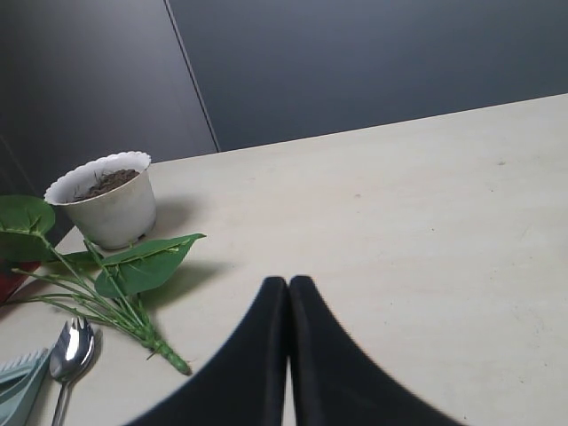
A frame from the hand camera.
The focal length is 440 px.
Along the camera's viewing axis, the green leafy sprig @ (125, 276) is 18 in out.
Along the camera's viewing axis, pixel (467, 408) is 11 in out.
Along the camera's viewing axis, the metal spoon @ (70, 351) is 16 in out.
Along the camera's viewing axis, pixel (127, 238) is 22 in out.
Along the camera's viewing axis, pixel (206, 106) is 42 in out.
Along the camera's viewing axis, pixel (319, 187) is 23 in out.
